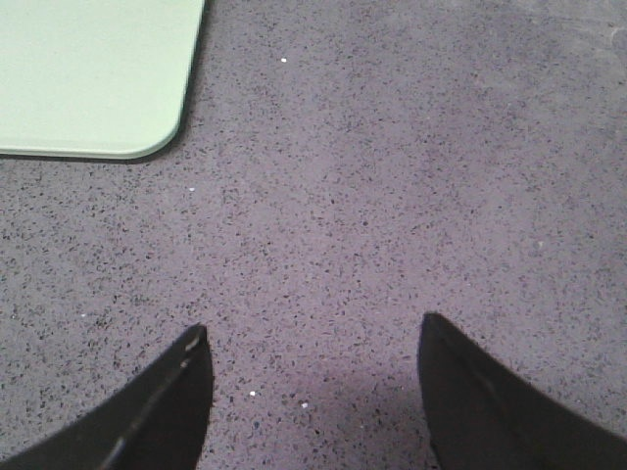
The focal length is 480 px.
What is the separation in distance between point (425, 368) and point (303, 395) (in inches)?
6.27

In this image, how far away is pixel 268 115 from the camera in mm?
359

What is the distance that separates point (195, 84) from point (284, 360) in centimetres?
22.5

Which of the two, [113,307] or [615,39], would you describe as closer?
[113,307]

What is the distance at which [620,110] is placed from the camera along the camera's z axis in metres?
0.378

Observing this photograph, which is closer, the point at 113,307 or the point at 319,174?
the point at 113,307

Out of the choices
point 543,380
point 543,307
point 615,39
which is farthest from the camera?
point 615,39

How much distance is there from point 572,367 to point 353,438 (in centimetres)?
12.8

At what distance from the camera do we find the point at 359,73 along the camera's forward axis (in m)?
0.387

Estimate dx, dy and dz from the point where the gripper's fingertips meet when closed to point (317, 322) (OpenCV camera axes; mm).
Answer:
(1, 24, 158)

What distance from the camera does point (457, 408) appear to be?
0.090m

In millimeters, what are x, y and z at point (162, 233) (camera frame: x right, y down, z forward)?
(-93, 6, 301)

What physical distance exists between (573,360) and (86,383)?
0.263 meters

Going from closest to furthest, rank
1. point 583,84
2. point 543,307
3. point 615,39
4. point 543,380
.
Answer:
point 543,380, point 543,307, point 583,84, point 615,39

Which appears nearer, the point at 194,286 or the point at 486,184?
the point at 194,286

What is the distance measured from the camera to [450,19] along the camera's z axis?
16.94 inches

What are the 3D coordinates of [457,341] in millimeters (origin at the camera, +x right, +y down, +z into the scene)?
(30, 24, 98)

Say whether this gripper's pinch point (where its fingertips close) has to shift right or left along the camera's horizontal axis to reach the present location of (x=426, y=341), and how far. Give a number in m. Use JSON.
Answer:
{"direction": "right", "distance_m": 0.022}

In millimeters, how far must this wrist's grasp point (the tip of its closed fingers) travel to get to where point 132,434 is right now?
54

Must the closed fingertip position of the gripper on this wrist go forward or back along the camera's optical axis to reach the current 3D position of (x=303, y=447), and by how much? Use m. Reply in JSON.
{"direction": "forward", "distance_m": 0.124}

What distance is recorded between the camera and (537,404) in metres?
0.076

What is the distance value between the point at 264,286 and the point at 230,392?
6.2cm

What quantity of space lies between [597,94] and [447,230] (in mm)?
191

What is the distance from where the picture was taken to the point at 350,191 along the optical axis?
12.78 inches

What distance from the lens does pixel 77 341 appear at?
10.38 inches

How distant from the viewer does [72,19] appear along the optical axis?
0.404m

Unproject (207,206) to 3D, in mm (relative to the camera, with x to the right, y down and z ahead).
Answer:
(-67, -11, 313)
